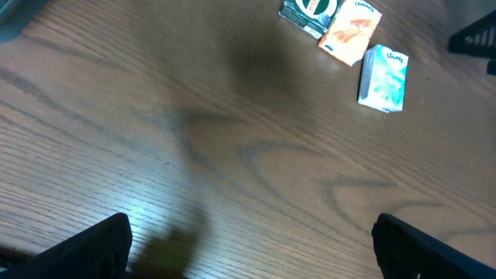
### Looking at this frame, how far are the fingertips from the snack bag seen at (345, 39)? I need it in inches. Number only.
10.9

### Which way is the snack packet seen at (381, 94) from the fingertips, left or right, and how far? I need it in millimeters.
162 to the right

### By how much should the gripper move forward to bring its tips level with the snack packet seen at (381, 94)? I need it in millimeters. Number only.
230

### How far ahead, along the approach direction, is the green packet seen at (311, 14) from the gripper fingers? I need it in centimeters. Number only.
25.6

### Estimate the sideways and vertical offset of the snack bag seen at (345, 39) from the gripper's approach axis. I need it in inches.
4.5 to the right, 1.9 up

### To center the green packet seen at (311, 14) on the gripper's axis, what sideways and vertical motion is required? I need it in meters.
0.072 to the right, 0.076 up

